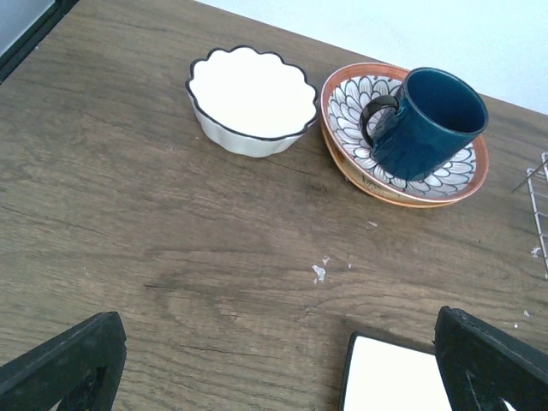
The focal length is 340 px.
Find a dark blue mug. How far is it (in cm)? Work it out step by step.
Pixel: (412, 134)
Edges: (398, 89), (449, 158)
Span in pixels = √((449 − 398)² + (158 − 89)²) = 86 px
Actual span ≈ 8.5 cm
Depth = focal length × actual span ÷ span in pixels = 340 × 8.5 ÷ 86 = 33.6 cm
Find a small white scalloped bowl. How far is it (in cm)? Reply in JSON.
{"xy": [253, 100], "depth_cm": 38.9}
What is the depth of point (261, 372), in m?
0.26
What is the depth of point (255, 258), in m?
0.30
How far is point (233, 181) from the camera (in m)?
0.34
